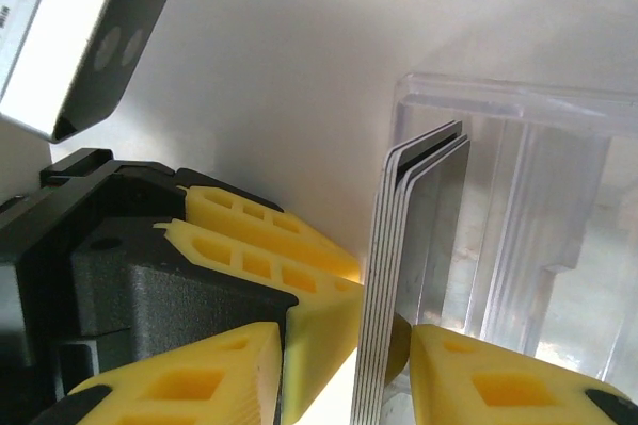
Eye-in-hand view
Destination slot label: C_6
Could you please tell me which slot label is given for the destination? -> C_6
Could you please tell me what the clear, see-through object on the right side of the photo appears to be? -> It appears to be a clear plastic box or tray.
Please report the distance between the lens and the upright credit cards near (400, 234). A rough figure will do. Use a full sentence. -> Relative to the camera, the upright credit cards near (400, 234) sits at a depth of 8 cm.
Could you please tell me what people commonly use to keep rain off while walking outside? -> An umbrella.
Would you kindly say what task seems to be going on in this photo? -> A robot gripper seems to be handling a stack of thin cards at a clear plastic container.
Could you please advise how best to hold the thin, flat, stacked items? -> Gently but firmly, keeping them aligned.
